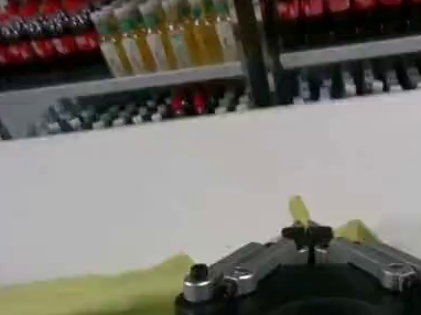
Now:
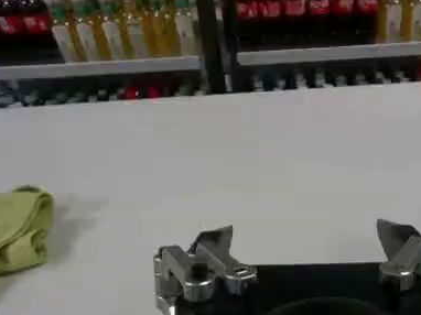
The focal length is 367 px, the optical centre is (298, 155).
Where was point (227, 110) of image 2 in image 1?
[270, 127]
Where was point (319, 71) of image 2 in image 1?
[367, 66]
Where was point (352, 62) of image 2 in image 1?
[403, 55]
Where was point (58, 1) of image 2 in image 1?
[105, 18]
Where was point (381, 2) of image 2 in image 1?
out of view
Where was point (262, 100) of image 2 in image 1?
[307, 114]
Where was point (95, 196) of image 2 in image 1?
[133, 238]
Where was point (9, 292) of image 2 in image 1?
out of view
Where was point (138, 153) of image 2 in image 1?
[177, 184]
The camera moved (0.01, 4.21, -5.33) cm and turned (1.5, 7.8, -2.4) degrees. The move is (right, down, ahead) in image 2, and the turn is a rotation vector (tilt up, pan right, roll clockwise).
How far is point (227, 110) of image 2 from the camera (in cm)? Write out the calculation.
In image 1: (270, 127)
Lens distortion: small
With the camera's turn undone = (270, 127) rotated by (-1.5, -7.8, 2.4) degrees = (220, 134)
Parallax in y = 134 - 110 = 24 px
Pixels from centre = 134 - 155 = -21 px
Depth = (focal length * move down - pixels from centre * move ahead) / parallax = (367 * 4.21 - (-21) * (-5.33)) / 24 = (1545.07 - 111.93) / 24 = 1433.14 / 24 = 59.7 cm
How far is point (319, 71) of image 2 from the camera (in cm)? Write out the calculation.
In image 1: (367, 66)
Lens distortion: small
With the camera's turn undone = (367, 66) rotated by (-1.5, -7.8, 2.4) degrees = (319, 79)
Parallax in y = 79 - 71 = 8 px, too small to triangulate
Estimated depth: about 131.8 cm
